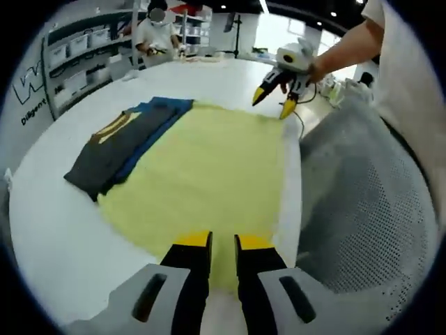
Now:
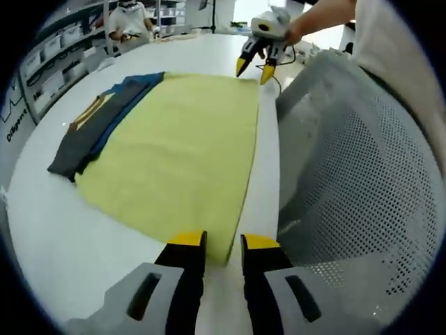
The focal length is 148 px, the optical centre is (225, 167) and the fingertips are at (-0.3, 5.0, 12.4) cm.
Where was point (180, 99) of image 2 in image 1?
[210, 133]
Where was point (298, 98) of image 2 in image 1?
[321, 142]
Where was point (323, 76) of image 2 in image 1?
[346, 124]
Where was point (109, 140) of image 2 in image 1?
[137, 166]
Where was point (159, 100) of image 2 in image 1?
[190, 132]
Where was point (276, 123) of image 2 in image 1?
[299, 168]
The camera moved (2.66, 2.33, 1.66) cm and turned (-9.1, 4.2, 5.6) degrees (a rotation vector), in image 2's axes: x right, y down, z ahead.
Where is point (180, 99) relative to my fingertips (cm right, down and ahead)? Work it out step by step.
In image 1: (210, 133)
Lens distortion: too large to triangulate
Estimated depth ≈ 25.1 cm
Right of the camera ≈ -8.5 cm
Down from the camera ≈ -12.8 cm
From the fingertips = (right, down, depth) - fingertips = (-8.5, -12.8, 25.1) - (-0.3, 5.0, 12.4) = (-8.2, -17.8, 12.7) cm
Between the fingers? no
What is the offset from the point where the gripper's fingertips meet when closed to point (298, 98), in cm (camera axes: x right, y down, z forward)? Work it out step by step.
In image 1: (321, 142)
Lens distortion: too large to triangulate
Estimated depth ≈ 23.2 cm
Right of the camera ≈ 13.7 cm
Down from the camera ≈ -12.9 cm
From the fingertips = (right, down, depth) - fingertips = (13.7, -12.9, 23.2) - (-0.3, 5.0, 12.4) = (14.0, -17.9, 10.8) cm
Between the fingers? no
